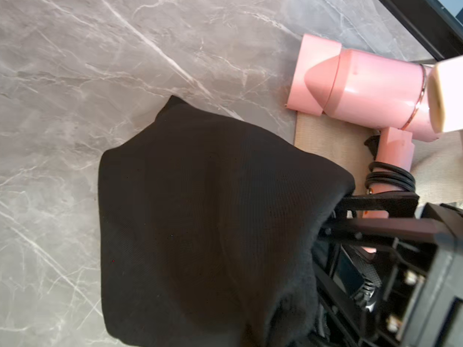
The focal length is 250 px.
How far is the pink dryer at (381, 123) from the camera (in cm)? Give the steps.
Physical size ≈ 15.4 cm
Endpoints: (288, 98), (435, 139)
Size in pixels = sqrt((435 - 288)^2 + (139 - 98)^2) = 153 px
Distance = focal length * physical size / size in pixels = 250 * 15.4 / 153 = 25.2 cm
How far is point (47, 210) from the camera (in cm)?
23.2
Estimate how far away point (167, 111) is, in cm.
24.5
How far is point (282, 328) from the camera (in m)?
0.072
